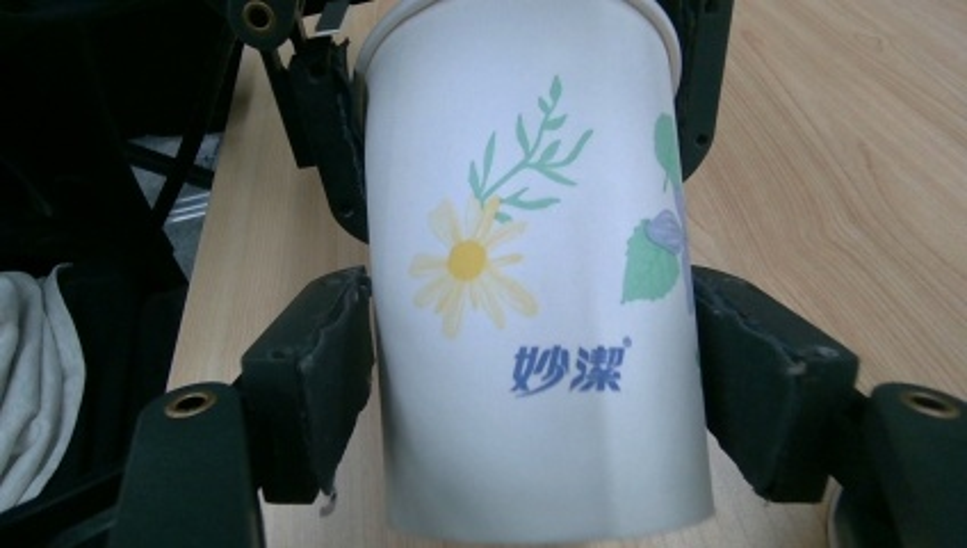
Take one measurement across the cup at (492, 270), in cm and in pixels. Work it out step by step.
True size ≈ 4.9 cm
Endpoints: (373, 279), (687, 256)
Size in pixels = √((687 − 373)² + (279 − 256)²) = 315 px
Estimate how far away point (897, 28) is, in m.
0.300
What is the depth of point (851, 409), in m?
0.063
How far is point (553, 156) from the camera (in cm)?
7.0
